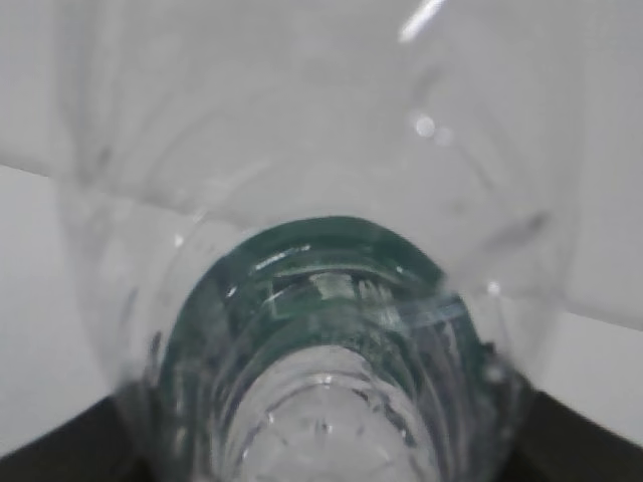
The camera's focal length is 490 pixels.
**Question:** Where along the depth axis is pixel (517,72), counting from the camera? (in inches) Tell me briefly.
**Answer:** It's 15.2in away.

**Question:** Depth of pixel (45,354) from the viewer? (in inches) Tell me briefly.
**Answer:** It's roughly 13.3in from the lens.

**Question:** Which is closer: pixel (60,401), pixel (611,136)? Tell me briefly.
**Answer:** Pixel (60,401) sits closer.

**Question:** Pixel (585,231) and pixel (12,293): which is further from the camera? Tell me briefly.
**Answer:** That's pixel (585,231).

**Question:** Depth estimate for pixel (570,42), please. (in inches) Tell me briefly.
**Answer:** Around 14.4in.

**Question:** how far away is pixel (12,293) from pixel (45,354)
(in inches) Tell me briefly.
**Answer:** About 2.9in, straight-line.

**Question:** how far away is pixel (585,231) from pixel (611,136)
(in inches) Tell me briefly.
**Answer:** ~3.6in

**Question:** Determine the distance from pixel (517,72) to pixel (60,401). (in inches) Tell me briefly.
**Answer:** Roughly 15.6in.

